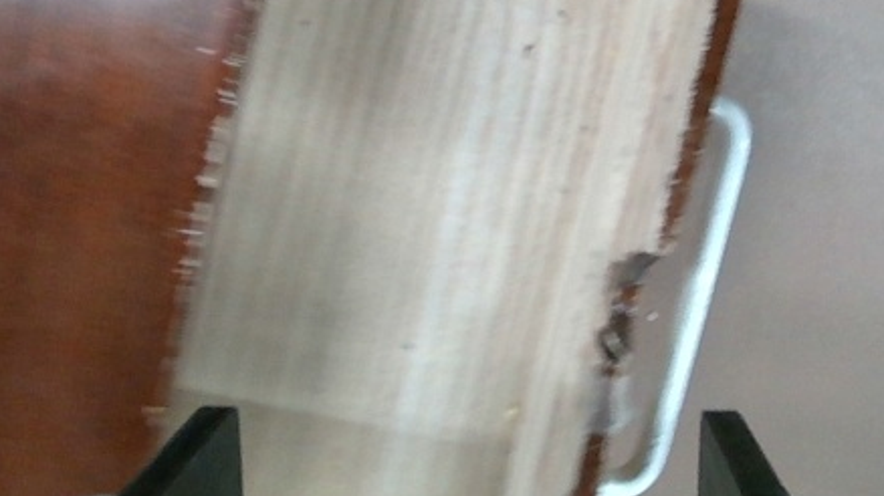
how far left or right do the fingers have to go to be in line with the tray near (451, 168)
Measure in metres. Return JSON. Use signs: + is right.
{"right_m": -0.018}
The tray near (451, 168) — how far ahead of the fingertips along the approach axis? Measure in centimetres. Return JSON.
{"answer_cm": 16.2}
